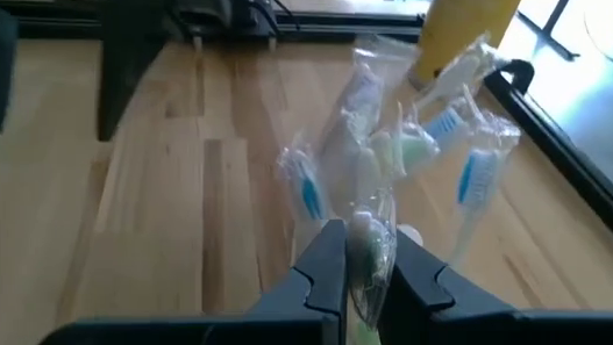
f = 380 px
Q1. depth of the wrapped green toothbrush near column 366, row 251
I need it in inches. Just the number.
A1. 3.5

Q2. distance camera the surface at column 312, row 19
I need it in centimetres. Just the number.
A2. 60.2

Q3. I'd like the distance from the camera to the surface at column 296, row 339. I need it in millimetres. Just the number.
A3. 35

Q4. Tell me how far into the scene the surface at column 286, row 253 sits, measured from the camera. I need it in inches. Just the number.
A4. 12.5

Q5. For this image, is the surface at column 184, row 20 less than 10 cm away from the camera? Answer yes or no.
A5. No

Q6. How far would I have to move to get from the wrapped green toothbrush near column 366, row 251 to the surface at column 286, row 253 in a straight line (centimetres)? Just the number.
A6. 23.7

